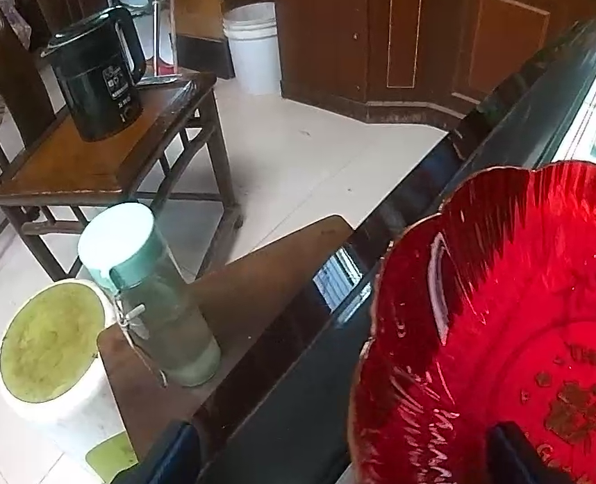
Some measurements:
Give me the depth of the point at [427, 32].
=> The depth is 51.2 inches.
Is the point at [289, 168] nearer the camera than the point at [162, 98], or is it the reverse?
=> The point at [162, 98] is closest.
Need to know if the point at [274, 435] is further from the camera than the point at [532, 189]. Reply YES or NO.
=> NO
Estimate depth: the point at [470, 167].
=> Depth: 8.5 inches.
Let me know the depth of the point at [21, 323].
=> I'd estimate 25.0 inches.
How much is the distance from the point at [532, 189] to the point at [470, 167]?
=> ~2.2 inches
